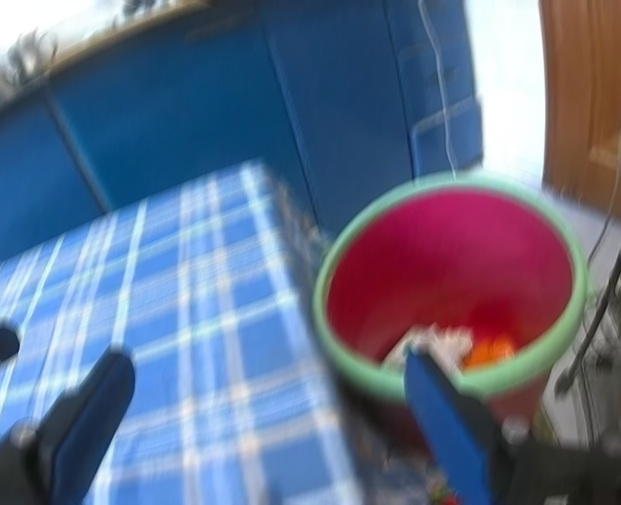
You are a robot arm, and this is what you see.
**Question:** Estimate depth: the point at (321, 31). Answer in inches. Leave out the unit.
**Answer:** 31.7

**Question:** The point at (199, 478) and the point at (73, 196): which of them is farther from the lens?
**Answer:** point at (73, 196)

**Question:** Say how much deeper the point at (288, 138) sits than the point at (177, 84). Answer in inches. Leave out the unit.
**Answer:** 8.0

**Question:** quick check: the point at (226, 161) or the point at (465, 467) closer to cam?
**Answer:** point at (465, 467)

